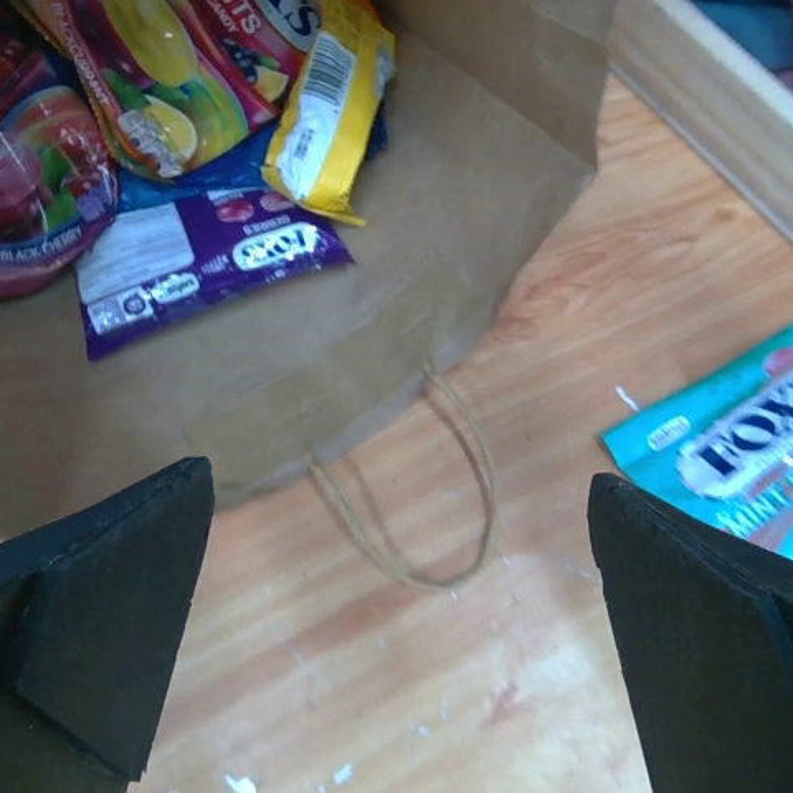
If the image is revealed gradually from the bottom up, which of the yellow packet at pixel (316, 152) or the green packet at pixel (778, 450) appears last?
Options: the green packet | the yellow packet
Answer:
the yellow packet
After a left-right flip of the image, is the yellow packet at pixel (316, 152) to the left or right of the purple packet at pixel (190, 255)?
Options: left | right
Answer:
left
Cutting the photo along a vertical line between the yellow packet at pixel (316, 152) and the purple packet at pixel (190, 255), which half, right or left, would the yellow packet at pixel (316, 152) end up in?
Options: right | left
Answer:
right
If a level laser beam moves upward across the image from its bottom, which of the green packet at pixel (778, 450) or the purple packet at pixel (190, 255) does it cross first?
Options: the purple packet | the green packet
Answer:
the green packet
